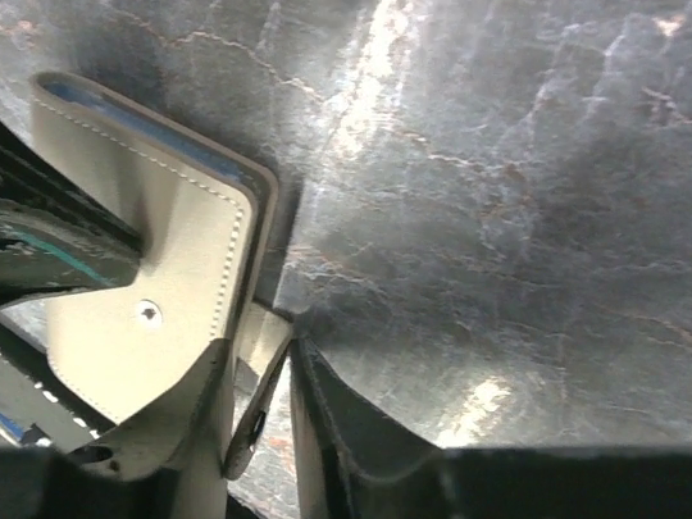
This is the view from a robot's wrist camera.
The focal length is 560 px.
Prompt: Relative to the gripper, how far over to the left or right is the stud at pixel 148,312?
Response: 35 millimeters to the left

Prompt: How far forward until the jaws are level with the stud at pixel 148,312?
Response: Approx. 18 millimeters

